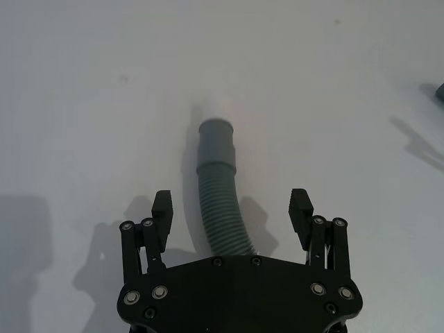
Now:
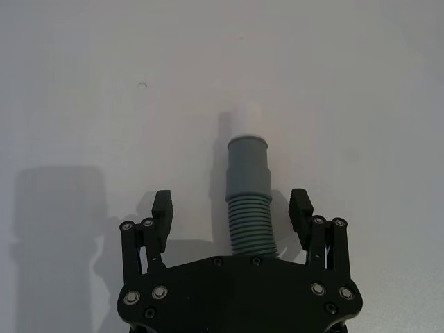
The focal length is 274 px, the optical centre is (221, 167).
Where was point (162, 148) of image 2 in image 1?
[140, 132]
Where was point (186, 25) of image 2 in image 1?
[166, 33]
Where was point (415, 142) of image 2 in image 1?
[352, 138]
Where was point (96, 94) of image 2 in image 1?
[80, 83]
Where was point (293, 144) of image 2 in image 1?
[255, 134]
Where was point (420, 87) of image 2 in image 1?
[356, 96]
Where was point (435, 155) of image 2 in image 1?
[367, 148]
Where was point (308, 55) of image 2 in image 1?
[269, 66]
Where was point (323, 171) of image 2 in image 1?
[279, 156]
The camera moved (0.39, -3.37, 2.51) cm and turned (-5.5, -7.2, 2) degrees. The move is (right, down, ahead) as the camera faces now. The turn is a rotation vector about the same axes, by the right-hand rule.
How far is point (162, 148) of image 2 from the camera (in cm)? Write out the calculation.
Same point in image 1: (140, 132)
Lens distortion: small
Without the rotation = (140, 132) rotated by (5.5, 7.2, -2) degrees = (174, 108)
Parallax in y = 108 - 148 = -40 px
Pixels from centre = 108 - 167 = -59 px
Depth = (focal length · move down - pixels from centre · move ahead) / parallax = (274 · (-3.37) - (-59) · 2.51) / (-40) = (-923.38 - (-148.09)) / (-40) = -775.29 / (-40) = 19.4 cm
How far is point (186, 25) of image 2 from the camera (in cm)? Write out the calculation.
Same point in image 1: (166, 33)
Lens distortion: small
Without the rotation = (166, 33) rotated by (5.5, 7.2, -2) degrees = (194, 3)
Parallax in y = 3 - 25 = -22 px
Pixels from centre = 3 - 167 = -164 px
Depth = (focal length · move down - pixels from centre · move ahead) / parallax = (274 · (-3.37) - (-164) · 2.51) / (-22) = (-923.38 - (-411.64)) / (-22) = -511.74 / (-22) = 23.3 cm
